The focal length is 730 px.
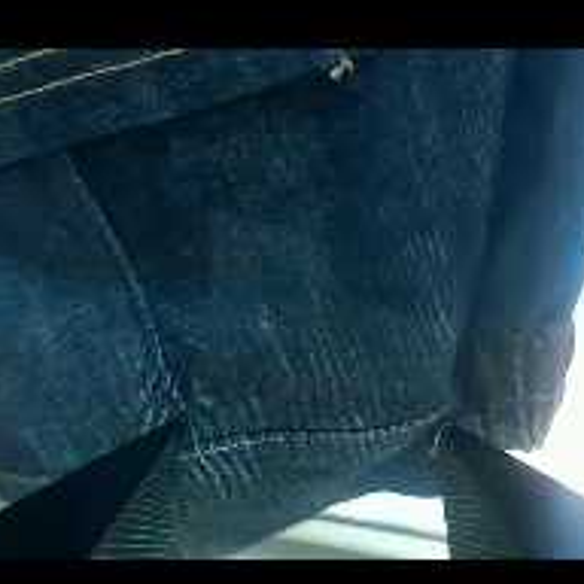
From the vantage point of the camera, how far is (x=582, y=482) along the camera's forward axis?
0.220 metres

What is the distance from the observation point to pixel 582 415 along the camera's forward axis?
0.680 ft

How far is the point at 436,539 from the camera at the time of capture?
252 mm

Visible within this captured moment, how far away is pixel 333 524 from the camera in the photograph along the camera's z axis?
264mm

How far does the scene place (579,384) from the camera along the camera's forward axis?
0.201m
